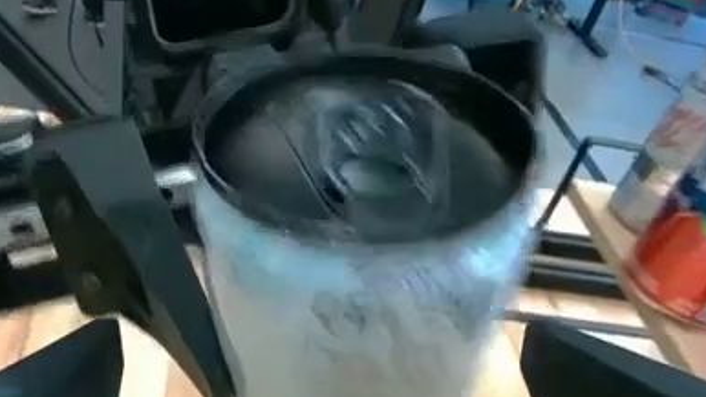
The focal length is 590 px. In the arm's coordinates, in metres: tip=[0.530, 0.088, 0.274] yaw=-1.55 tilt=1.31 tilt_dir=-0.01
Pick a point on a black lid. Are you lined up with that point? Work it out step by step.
Black lid: pixel (364, 145)
Spot straight below the gripper: (338, 348)
Gap right in the picture ≈ -0.002 m
Gap up in the picture ≈ 0.012 m
Picture right, in the arm's axes = (cos(yaw), sin(yaw)) = (cos(-1.55), sin(-1.55)) = (0.021, -1.000)
Picture up, in the arm's axes = (-sin(yaw), cos(yaw)) = (1.000, 0.021)
Move = gap right × picture right + gap up × picture up = -0.002 × (0.021, -1.000) + 0.012 × (1.000, 0.021) = (0.012, 0.002) m
New position = tip + move = (0.530, 0.088) + (0.012, 0.002) = (0.542, 0.090) m
Distance to move = √(0.012² + 0.002²) = 0.012 m
Lined up (within 0.02 m)? 0.012 < 0.02, so yes
